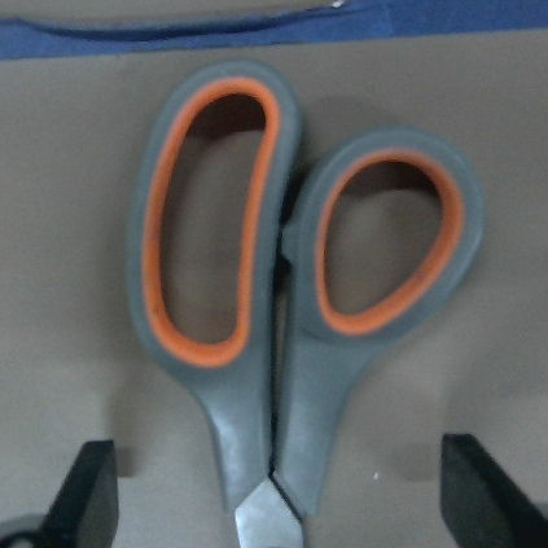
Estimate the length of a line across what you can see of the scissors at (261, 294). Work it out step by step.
Actual size ≈ 6.5 cm
Endpoints: (131, 218), (371, 360)
Size in the image = √((371 − 131)² + (360 − 218)²) = 279 px
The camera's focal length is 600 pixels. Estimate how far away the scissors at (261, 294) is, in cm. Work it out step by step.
Depth = focal length × actual size / size in the image = 600 × 6.5 / 279 = 14.0 cm
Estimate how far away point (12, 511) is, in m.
0.154
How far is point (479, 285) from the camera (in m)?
0.146
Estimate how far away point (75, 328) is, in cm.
14.8
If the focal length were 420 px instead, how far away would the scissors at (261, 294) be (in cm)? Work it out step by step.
Depth = focal length × actual size / size in the image = 420 × 6.5 / 279 = 9.8 cm
